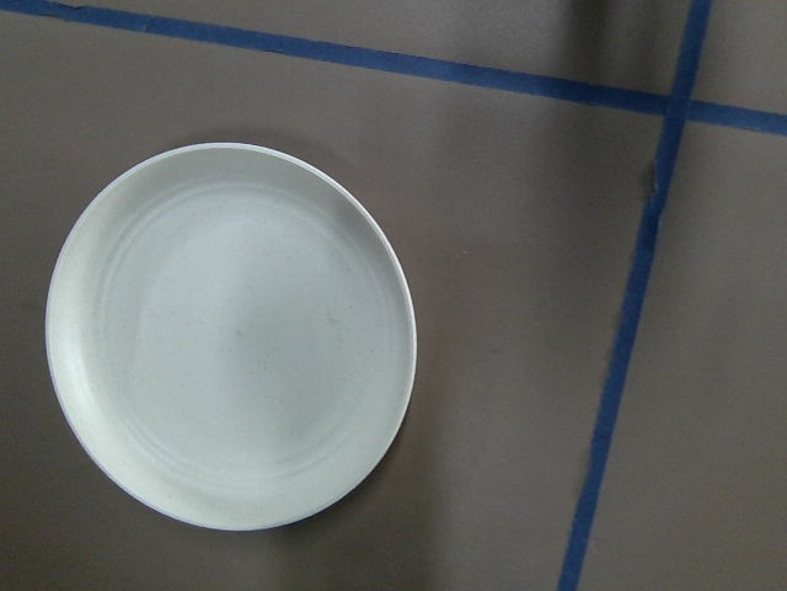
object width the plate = 0.200 m
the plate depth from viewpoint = 0.315 m
